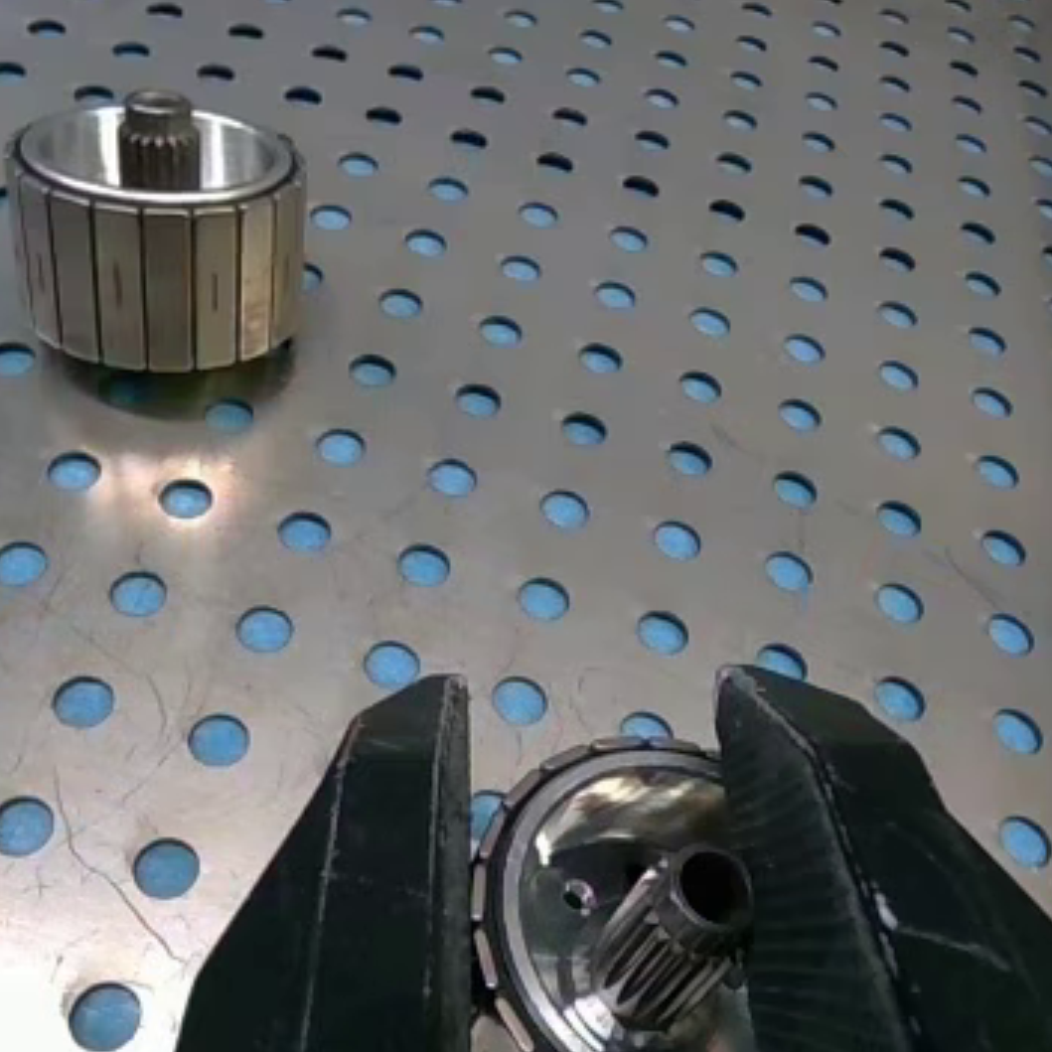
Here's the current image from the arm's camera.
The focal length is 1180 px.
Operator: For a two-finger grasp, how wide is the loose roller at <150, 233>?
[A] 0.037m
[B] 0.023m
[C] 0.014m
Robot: A
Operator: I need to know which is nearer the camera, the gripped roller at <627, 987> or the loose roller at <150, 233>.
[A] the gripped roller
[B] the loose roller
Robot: A
